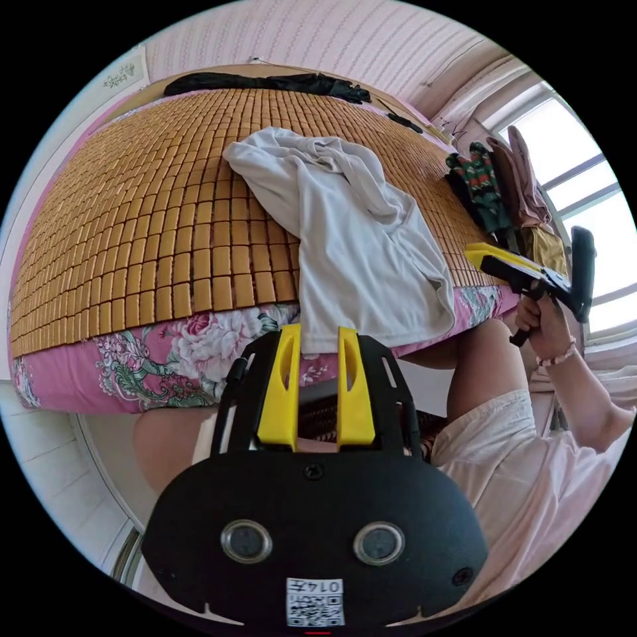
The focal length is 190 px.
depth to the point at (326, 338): 257 mm
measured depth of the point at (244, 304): 224 mm
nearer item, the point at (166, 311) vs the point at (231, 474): The point at (231, 474)
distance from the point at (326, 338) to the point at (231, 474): 219 mm
